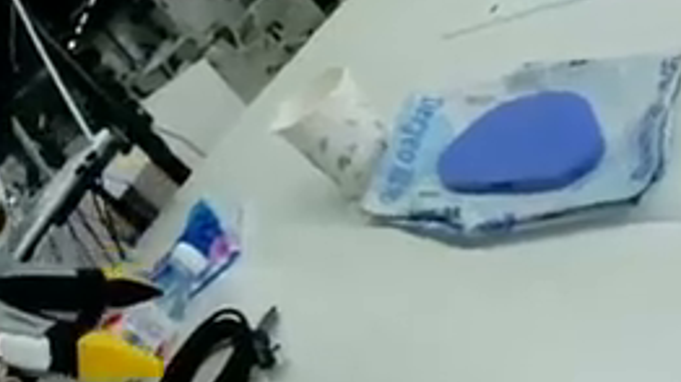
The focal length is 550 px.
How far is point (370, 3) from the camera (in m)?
0.878
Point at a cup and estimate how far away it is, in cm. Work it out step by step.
Position in the image: (326, 123)
Endpoints: (312, 160), (365, 100)
Size in pixels = sqrt((365 - 312)^2 + (160 - 100)^2) = 80 px
True size ≈ 5.7 cm
Depth = focal length * true size / size in pixels = 550 * 5.7 / 80 = 39.2 cm
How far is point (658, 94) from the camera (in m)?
0.257
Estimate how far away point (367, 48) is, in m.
0.692
